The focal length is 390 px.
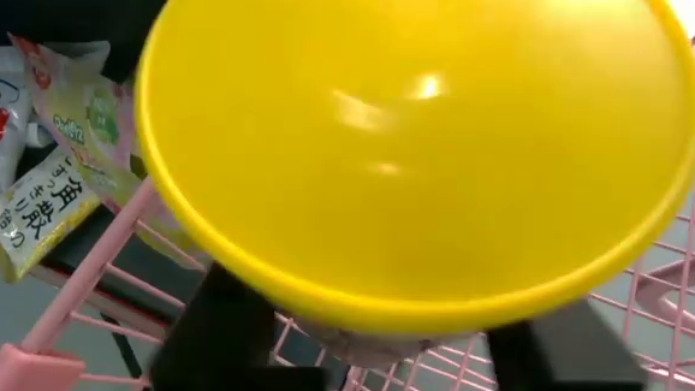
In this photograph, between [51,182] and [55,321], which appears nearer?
[55,321]

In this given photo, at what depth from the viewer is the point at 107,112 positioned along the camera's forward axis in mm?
234

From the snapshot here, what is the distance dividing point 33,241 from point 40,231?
0.011 m

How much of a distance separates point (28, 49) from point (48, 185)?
0.686ft

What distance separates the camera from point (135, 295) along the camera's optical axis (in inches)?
14.93

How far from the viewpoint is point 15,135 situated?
484mm

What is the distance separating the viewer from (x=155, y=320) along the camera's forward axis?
366 mm

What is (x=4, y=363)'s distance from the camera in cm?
13.0

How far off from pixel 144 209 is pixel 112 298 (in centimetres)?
28.3

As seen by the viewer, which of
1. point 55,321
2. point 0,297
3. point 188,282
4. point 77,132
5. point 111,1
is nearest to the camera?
point 55,321

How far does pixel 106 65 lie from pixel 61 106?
1.132 feet

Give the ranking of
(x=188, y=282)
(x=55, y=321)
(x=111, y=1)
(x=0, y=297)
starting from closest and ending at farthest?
(x=55, y=321) < (x=188, y=282) < (x=111, y=1) < (x=0, y=297)

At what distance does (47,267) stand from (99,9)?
0.323m

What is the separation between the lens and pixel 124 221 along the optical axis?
0.156 metres

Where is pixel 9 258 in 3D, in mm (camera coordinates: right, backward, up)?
(-356, -408, -66)

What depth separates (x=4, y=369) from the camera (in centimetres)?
12.9

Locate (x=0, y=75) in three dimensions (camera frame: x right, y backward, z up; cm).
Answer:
(-46.8, -52.4, 16.2)

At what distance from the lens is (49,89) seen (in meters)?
0.284

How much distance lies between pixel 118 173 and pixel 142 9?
0.314 meters

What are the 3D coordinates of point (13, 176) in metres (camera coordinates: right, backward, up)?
(-0.415, -0.483, 0.024)

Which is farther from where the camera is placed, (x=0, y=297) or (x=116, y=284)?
(x=0, y=297)

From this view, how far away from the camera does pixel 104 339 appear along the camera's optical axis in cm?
91.0

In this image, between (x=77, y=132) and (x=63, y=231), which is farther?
(x=63, y=231)
